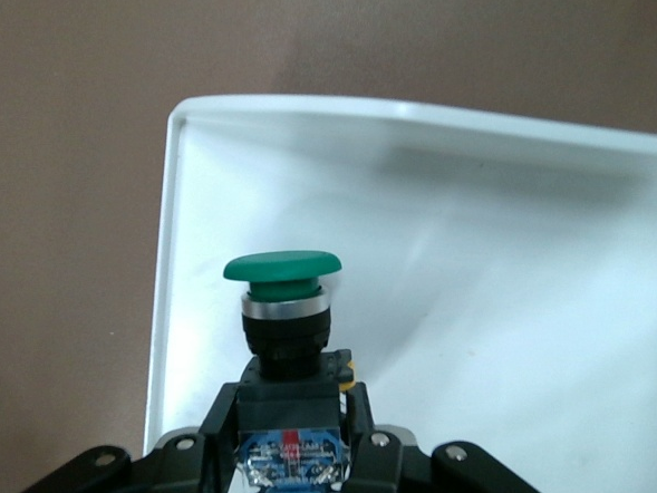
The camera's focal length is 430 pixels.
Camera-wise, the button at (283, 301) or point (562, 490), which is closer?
button at (283, 301)
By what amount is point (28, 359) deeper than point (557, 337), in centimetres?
5.6
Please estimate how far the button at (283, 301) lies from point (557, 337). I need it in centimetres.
15.0
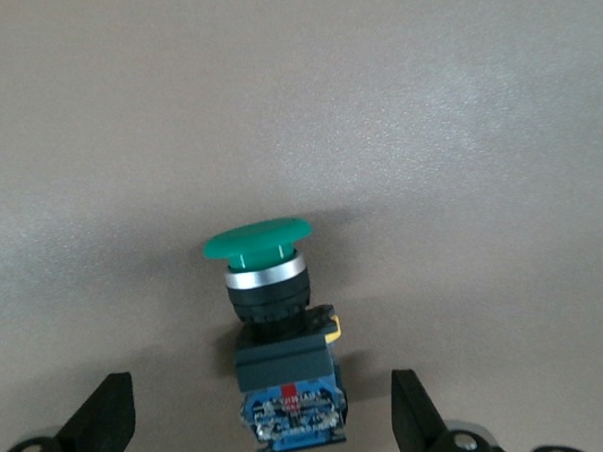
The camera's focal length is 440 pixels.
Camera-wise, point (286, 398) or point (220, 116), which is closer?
point (286, 398)
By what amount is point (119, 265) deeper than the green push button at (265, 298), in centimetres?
3.0
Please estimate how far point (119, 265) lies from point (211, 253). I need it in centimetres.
4.9
